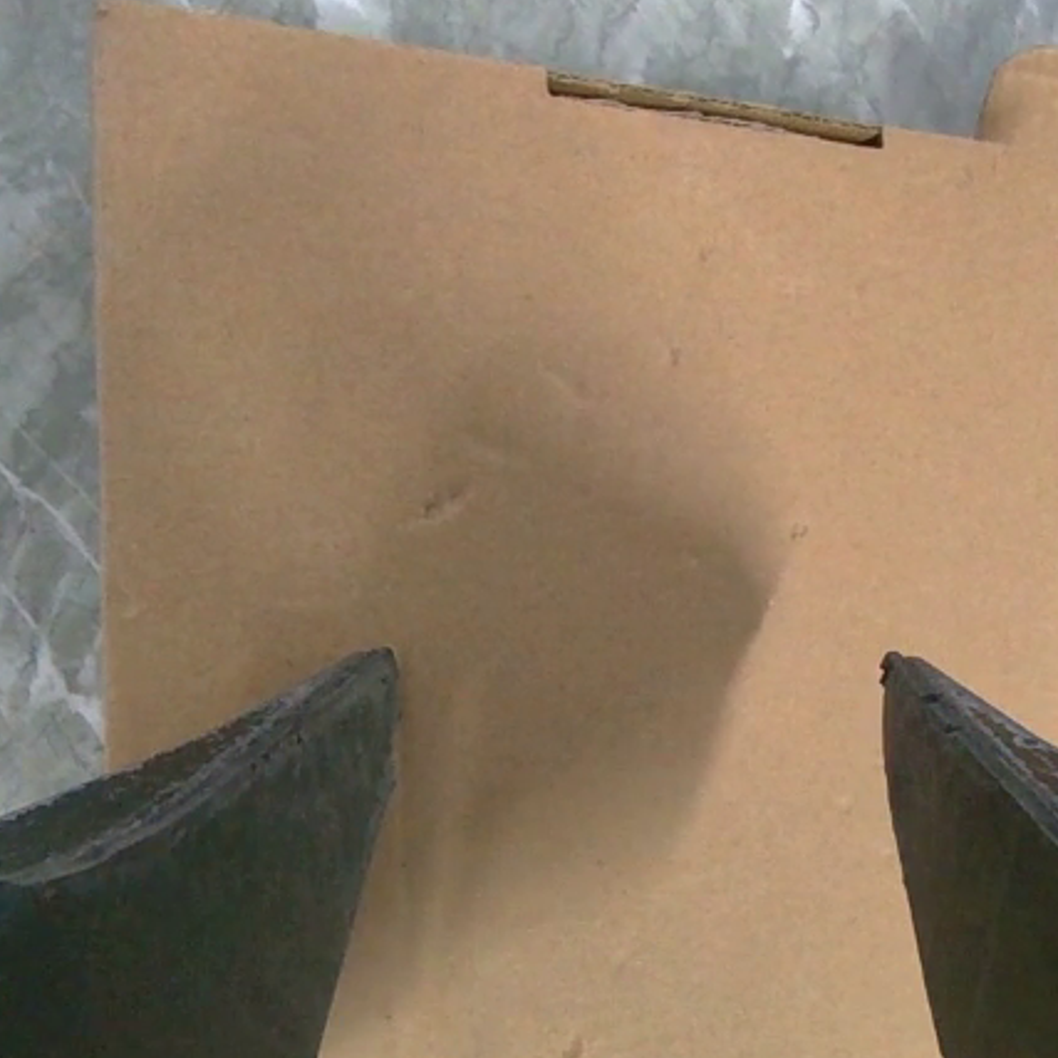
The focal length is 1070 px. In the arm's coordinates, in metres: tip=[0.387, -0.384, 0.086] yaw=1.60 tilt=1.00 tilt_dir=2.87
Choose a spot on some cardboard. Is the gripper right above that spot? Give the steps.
Cardboard: at (650, 397)
Where the gripper would land: (592, 665)
Error right in the picture ≈ 0.008 m
Error up in the picture ≈ 0.042 m
Picture right, in the arm's axes = (cos(yaw), sin(yaw)) = (cos(1.60), sin(1.60)) = (-0.029, 1.000)
Picture up, in the arm's axes = (-sin(yaw), cos(yaw)) = (-1.000, -0.029)
Move = error right × picture right + error up × picture up = 0.008 × (-0.029, 1.000) + 0.042 × (-1.000, -0.029) = (-0.042, 0.007) m
Goal = tip + move = (0.387, -0.384) + (-0.042, 0.007) = (0.345, -0.377) m
Length of the move = √((-0.042)² + 0.007²) = 0.043 m
Lined up (within 0.02 m)? 0.043 ≥ 0.02, so no
